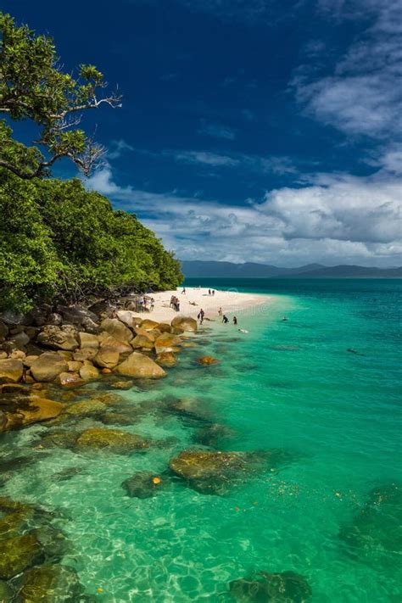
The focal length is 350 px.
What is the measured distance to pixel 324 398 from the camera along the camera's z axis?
1994 centimetres

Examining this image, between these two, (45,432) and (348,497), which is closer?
(348,497)

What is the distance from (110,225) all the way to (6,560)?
34.6 metres

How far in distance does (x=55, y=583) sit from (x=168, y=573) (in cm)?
240

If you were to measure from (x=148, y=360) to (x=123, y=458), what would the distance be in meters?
10.7

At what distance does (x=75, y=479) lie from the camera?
1112 cm

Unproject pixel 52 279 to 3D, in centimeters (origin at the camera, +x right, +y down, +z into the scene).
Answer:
(-847, -125, 2003)

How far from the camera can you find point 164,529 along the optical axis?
9.29 meters

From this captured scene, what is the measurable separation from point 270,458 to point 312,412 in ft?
18.8

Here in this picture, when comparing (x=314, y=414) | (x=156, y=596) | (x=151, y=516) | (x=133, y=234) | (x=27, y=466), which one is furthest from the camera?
(x=133, y=234)

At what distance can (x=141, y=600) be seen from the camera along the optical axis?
728 cm

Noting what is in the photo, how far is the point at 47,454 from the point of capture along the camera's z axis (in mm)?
12445

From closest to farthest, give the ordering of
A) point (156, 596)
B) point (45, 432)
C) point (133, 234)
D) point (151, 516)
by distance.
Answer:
point (156, 596) < point (151, 516) < point (45, 432) < point (133, 234)

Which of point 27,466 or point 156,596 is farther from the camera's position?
point 27,466

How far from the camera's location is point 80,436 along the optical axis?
13.5 metres

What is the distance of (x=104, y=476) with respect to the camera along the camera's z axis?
1129 cm

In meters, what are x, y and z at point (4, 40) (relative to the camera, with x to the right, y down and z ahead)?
(-5.65, -7.51, 10.12)

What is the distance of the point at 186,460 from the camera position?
39.2 feet

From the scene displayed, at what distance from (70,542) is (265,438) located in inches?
328

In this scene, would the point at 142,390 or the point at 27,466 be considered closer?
the point at 27,466

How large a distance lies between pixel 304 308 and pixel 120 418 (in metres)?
68.1

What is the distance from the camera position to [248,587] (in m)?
7.67

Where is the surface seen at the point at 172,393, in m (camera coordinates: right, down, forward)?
(-1.55, 5.03, 19.14)
